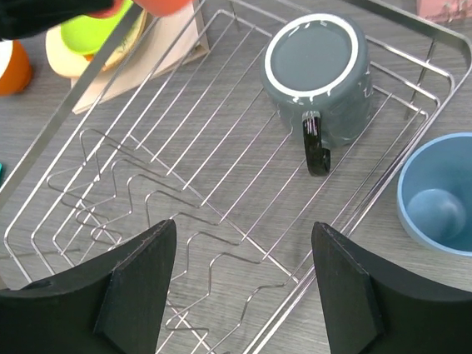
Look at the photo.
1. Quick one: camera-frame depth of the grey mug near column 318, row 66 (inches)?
10
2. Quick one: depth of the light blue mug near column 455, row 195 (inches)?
11
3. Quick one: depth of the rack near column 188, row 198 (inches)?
15
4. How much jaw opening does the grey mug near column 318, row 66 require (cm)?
7
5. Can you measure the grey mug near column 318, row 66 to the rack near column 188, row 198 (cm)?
22
